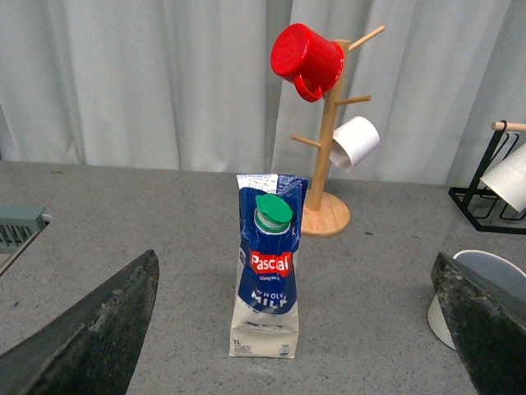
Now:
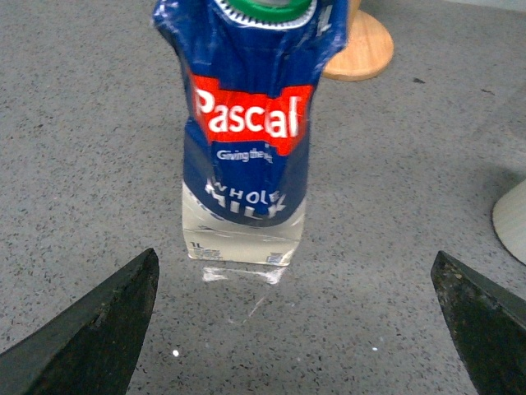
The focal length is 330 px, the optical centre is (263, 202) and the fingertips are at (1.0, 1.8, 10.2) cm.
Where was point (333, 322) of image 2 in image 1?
[327, 394]
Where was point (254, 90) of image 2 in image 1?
[271, 253]
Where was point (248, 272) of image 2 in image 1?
[268, 364]
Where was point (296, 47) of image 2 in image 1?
[285, 239]
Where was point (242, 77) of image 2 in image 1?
[267, 249]
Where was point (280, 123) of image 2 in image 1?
[281, 264]
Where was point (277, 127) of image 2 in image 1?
[280, 266]
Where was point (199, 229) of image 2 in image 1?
[242, 325]
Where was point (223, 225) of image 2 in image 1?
[258, 317]
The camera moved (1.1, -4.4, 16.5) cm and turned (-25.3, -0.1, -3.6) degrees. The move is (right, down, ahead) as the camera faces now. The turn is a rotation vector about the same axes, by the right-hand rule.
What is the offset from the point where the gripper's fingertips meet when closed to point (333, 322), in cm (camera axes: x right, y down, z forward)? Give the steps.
Match in image 1: (327, 394)
Lens distortion: small
With the camera's turn undone = (327, 394) rotated by (25.3, 0.1, 3.6) degrees = (313, 233)
Parallax in y = 233 - 322 = -89 px
Pixels from centre = 233 - 202 = 31 px
Depth = (focal length · move down - pixels from centre · move ahead) / parallax = (330 · (-4.4) - 31 · 16.5) / (-89) = (-1452 - 511.5) / (-89) = -1963.5 / (-89) = 22.1 cm
Right of the camera = (x - centre x) · depth / focal length = (333 - 263) · 22.1 / 330 = 4.7 cm
Down from the camera = (y - centre y) · depth / focal length = (322 - 202) · 22.1 / 330 = 8.0 cm
Offset = (right, down, depth) - fingertips = (4.7, 8.0, 22.1) - (1.0, 1.8, 10.2) = (3.7, 6.2, 11.9) cm
If I closed now, would that point be between the fingertips? no
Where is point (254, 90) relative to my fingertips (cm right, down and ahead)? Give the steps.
Match in image 1: (271, 253)
Lens distortion: small, but the parallax is too slight for a reliable depth
Depth by eye ≈ 9.6 cm
Right of the camera = (x - centre x) · depth / focal length = (254 - 263) · 9.6 / 330 = -0.3 cm
Down from the camera = (y - centre y) · depth / focal length = (90 - 202) · 9.6 / 330 = -3.3 cm
Offset = (right, down, depth) - fingertips = (-0.3, -3.3, 9.6) - (1.0, 1.8, 10.2) = (-1.3, -5.1, -0.6) cm
If I closed now, would that point be between the fingertips? no
